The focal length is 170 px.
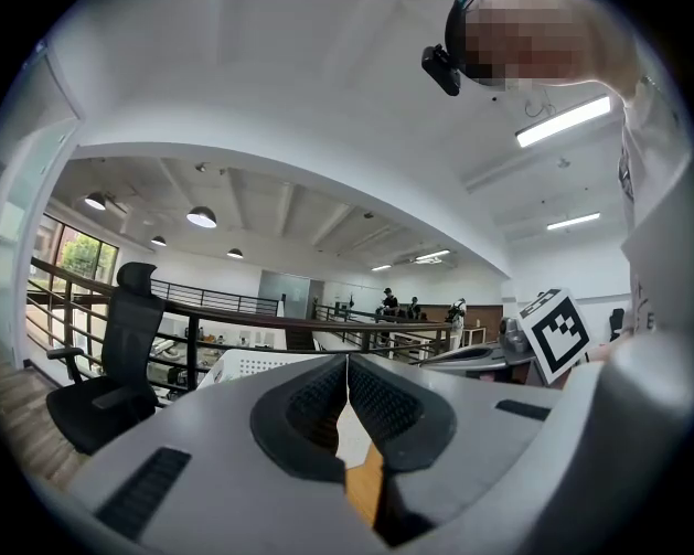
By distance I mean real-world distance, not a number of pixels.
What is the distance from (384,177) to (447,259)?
4592mm

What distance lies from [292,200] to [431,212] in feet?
11.848

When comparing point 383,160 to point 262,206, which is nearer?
point 383,160

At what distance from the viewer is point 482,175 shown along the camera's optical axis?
2.211m

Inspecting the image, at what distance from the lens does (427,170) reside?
2106mm

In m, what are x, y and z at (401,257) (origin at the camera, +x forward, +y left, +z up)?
(5.955, -1.993, 0.732)

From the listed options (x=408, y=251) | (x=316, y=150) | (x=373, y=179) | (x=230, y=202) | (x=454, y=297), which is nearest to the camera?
(x=316, y=150)

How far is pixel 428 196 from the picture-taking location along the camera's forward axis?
1.960 metres

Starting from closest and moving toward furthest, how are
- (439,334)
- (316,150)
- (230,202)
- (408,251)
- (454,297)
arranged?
(316,150)
(439,334)
(230,202)
(454,297)
(408,251)

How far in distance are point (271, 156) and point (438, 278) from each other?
227.17 inches

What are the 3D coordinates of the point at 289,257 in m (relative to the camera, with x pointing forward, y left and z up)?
(6.387, 2.278, 0.788)

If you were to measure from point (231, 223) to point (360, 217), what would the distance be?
460.4cm

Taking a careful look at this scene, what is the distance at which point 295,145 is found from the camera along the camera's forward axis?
118.5cm

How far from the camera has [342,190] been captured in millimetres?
1411

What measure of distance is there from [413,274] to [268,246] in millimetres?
5624

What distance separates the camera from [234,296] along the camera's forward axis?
18.160 ft

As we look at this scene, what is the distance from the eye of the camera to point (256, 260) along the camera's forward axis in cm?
585.6

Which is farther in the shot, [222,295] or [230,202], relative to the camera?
[222,295]

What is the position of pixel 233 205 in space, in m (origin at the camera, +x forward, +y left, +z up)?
(4.177, 3.393, 2.140)

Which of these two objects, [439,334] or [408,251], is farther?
[408,251]

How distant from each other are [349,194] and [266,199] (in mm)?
3708

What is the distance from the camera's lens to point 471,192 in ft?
8.541

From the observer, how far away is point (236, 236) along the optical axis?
5.551 meters
